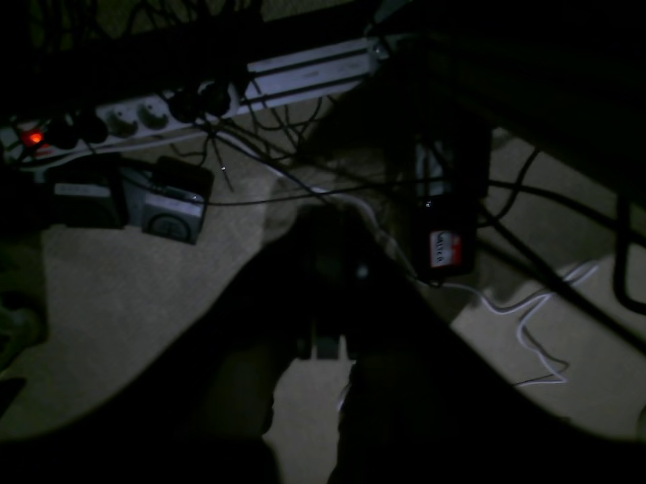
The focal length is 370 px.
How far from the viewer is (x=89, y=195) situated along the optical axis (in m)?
0.58

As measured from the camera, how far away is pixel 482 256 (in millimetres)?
774

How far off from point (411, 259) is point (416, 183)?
0.14 metres

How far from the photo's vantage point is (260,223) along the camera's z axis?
2.241 feet

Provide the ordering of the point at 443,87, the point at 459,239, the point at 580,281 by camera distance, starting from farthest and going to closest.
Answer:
1. the point at 580,281
2. the point at 459,239
3. the point at 443,87

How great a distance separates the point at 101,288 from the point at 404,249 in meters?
0.62

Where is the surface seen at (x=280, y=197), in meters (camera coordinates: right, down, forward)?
(-0.075, -0.080, 0.653)

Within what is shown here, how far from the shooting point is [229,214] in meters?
0.67

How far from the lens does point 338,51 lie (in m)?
0.47

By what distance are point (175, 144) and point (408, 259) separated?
1.440 feet

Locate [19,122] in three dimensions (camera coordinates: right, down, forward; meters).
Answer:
(-0.378, -0.150, 0.455)

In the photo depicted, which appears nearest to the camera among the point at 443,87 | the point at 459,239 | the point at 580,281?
the point at 443,87

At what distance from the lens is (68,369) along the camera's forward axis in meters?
0.88

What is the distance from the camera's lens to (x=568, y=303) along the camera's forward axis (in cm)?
84.3

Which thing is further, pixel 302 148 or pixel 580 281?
pixel 580 281

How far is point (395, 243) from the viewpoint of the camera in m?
0.67

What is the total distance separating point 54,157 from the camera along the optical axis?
1.711 ft

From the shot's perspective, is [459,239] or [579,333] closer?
[459,239]

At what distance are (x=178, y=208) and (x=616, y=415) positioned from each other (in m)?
1.33

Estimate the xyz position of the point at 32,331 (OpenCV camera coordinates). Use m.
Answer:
(-0.602, 0.187, 0.754)

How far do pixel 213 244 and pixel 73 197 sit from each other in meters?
0.24

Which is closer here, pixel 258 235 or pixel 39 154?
pixel 39 154

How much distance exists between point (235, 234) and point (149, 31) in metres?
0.34
